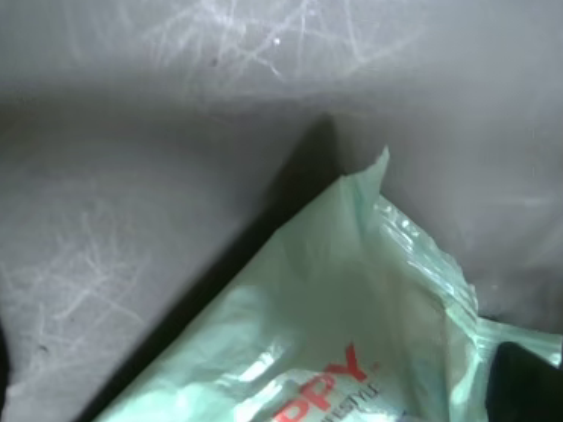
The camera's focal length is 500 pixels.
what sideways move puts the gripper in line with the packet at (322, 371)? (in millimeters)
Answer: right 16
